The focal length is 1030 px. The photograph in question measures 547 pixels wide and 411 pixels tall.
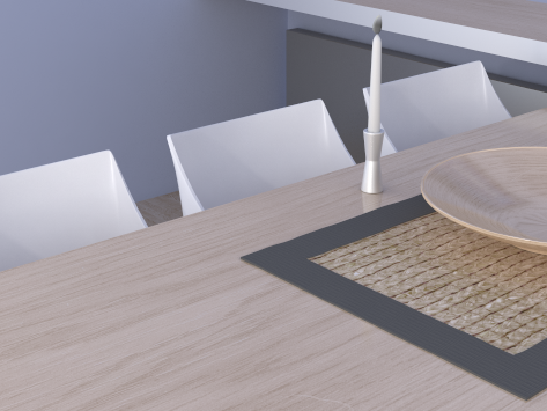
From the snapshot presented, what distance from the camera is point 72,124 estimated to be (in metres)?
3.69

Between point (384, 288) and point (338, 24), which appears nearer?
point (384, 288)

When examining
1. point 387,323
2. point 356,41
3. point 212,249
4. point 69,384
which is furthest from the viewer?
point 356,41

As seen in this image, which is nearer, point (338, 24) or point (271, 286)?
point (271, 286)

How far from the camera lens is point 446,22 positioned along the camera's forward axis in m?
2.97

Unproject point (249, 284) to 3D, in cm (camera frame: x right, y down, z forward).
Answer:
(-4, 13, 165)

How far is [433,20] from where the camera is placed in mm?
3011

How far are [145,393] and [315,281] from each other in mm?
402

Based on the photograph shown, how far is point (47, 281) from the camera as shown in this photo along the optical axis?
1.66 meters

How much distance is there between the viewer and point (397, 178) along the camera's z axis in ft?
6.91

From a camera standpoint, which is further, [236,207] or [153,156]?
[153,156]

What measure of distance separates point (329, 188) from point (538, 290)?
0.56 m

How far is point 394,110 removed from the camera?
2.63 metres

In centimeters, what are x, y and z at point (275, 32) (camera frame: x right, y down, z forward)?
(1, -70, 420)

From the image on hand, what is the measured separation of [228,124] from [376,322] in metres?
0.90

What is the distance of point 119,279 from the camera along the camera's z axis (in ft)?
5.47

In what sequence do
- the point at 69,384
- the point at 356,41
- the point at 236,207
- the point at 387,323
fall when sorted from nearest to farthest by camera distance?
the point at 69,384, the point at 387,323, the point at 236,207, the point at 356,41

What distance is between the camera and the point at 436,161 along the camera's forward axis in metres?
2.21

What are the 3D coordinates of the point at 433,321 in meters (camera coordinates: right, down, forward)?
(0.24, 0.17, 1.52)

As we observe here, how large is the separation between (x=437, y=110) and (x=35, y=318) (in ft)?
4.87

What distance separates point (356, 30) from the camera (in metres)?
3.92

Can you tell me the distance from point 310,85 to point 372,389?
283 centimetres

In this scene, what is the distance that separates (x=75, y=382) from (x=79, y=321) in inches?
7.0
